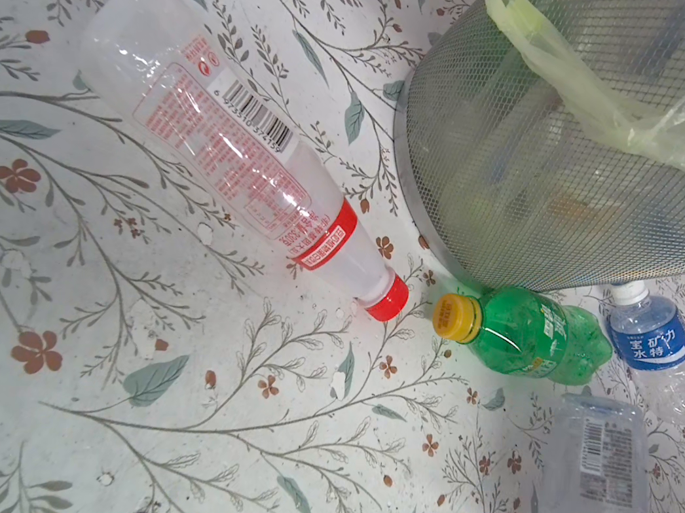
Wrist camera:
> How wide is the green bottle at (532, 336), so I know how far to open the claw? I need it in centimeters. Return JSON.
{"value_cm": 5.8}
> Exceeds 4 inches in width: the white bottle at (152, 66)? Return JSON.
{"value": false}
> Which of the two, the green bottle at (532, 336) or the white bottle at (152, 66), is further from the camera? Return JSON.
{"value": "green bottle"}
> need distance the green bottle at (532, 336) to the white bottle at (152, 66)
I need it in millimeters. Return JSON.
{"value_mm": 263}
